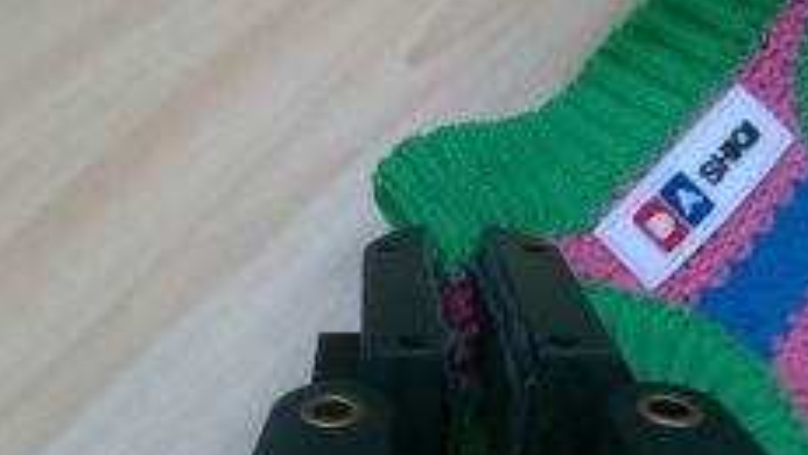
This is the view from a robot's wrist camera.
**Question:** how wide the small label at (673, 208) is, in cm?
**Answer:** 1.7cm.

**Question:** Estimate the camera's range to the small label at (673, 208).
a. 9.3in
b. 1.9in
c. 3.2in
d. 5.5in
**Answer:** d

